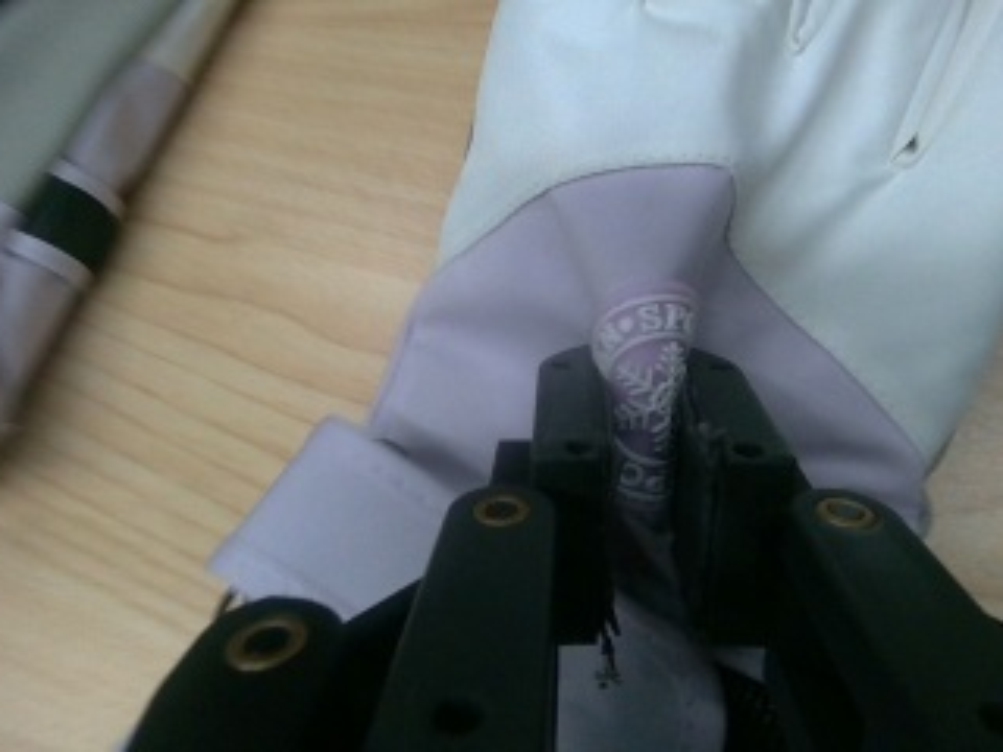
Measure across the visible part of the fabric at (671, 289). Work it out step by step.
Actual size ~ 9.4 cm
Opposite edges: (458, 186), (951, 425)
Size in pixels = sqrt((951 - 458)**2 + (425 - 186)**2) = 548 px
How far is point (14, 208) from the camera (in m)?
0.15
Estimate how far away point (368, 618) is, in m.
0.07
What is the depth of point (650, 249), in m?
0.10
